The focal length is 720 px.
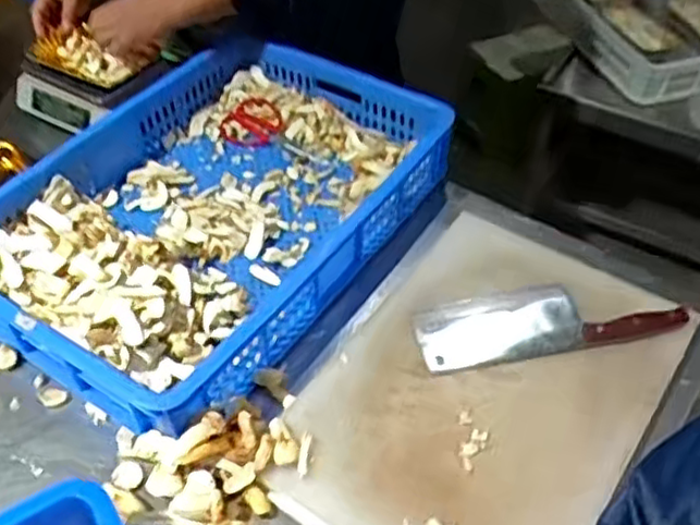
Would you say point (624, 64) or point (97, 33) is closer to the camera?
point (97, 33)

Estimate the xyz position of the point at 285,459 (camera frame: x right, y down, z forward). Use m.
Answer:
(-0.064, 0.196, 0.717)

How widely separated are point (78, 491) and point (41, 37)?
78.2 cm

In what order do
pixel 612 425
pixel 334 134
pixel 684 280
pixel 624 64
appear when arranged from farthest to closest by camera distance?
1. pixel 684 280
2. pixel 624 64
3. pixel 334 134
4. pixel 612 425

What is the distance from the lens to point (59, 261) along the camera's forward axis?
2.842 ft

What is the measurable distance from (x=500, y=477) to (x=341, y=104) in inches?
24.30

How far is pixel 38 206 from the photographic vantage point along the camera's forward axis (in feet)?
3.025

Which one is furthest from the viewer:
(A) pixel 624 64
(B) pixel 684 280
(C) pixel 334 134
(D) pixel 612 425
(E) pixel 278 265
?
(B) pixel 684 280

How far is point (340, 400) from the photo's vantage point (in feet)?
2.501

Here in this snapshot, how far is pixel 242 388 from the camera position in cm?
79.2

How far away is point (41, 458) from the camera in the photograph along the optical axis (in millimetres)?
758

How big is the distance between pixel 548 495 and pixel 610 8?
1.285 m

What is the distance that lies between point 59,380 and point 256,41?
60.3 cm

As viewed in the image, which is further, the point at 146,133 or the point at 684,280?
the point at 684,280

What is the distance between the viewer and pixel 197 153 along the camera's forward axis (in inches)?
42.60

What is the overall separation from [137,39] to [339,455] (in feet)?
2.437

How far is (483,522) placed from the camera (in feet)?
2.213

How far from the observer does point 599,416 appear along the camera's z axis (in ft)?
2.457

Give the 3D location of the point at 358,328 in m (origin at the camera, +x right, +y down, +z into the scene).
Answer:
(0.010, 0.076, 0.824)

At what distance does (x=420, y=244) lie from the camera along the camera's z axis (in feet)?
3.168

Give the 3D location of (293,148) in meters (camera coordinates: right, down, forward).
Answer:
(-0.084, -0.168, 1.062)

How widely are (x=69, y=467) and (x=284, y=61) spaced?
2.199 ft

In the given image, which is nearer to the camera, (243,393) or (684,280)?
(243,393)
